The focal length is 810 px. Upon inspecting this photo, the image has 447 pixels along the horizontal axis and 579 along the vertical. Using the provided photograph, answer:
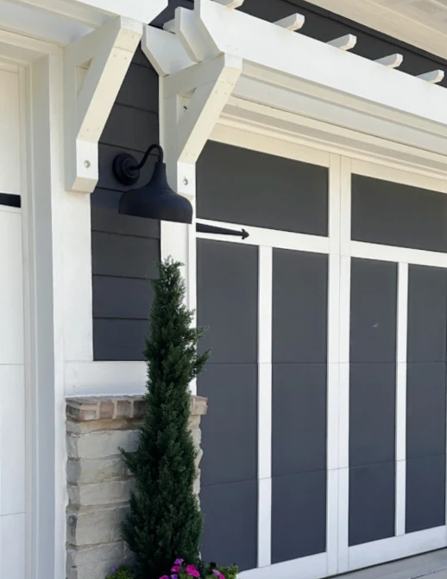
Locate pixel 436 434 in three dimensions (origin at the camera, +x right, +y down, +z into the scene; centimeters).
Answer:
(131, 89, 487)

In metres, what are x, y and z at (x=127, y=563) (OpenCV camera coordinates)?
(-0.37, 1.04, 3.01)

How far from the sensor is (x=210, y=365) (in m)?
3.78

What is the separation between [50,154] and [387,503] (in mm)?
2787

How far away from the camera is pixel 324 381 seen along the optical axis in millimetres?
4268

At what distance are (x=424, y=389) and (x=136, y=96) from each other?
8.35ft

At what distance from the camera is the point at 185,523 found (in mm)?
2881

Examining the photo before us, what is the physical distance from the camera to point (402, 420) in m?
4.65

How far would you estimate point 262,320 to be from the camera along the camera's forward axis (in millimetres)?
4005

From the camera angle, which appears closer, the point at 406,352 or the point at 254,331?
the point at 254,331

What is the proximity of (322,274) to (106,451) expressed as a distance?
1755 millimetres

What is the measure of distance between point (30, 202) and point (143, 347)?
70 cm

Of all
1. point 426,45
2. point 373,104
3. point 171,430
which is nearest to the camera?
point 171,430

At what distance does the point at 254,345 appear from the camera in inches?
156

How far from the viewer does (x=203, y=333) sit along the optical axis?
3.13m

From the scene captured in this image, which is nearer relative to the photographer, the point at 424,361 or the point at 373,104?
the point at 373,104

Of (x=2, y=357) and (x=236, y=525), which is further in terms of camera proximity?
(x=236, y=525)

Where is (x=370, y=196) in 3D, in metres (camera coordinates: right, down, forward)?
(0.82, -0.52, 4.56)

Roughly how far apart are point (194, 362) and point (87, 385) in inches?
16.8

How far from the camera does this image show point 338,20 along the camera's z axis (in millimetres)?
4184

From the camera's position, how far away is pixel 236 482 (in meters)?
3.83

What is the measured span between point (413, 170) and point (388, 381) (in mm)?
1230

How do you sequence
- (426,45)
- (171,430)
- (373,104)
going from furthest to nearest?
(426,45) → (373,104) → (171,430)
